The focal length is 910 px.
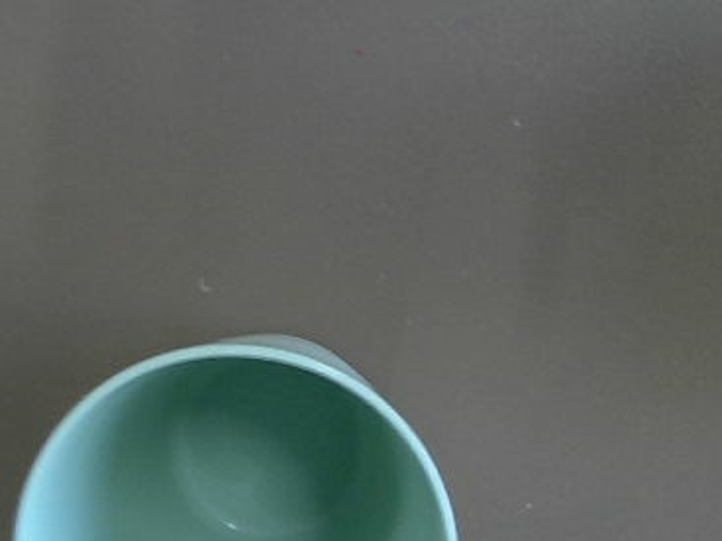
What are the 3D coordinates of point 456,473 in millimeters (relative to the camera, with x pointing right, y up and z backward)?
(23, -50, -232)

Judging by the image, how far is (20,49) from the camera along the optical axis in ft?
0.723

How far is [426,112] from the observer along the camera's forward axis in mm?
225

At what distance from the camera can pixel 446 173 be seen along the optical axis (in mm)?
226

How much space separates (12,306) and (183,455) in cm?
5.8

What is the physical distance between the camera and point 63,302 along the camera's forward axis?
0.741 ft

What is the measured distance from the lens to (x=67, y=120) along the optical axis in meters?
0.222

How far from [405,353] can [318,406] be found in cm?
2.5

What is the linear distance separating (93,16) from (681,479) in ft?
0.610

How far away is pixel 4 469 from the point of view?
0.751 feet

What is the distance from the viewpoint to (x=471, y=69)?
0.735 feet

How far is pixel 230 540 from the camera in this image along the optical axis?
21.9cm

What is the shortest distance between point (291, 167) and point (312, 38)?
3.3cm

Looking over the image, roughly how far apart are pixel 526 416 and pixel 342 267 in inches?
2.31

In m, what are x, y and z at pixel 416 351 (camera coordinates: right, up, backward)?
(0.014, -0.020, -0.229)

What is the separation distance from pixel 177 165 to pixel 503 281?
86 mm

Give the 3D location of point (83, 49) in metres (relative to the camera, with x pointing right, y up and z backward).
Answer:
(-0.070, 0.055, -0.221)

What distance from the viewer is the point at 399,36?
22.3 centimetres
